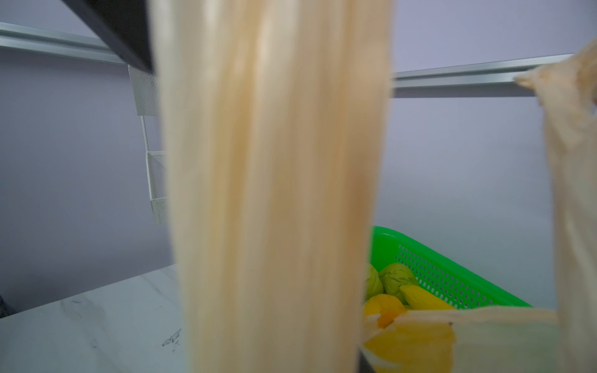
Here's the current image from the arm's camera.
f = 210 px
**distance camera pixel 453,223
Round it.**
Roughly 42 cm from the viewpoint.

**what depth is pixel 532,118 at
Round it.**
32 cm, roughly.

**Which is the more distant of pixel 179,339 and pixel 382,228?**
Pixel 382,228 sits farther back.

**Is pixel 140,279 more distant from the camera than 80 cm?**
no

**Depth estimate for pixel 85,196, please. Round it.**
The depth is 40 cm.

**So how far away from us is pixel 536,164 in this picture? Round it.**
It's roughly 32 cm from the lens.

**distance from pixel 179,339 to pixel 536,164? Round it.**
~60 cm

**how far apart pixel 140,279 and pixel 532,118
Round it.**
My estimate is 73 cm.

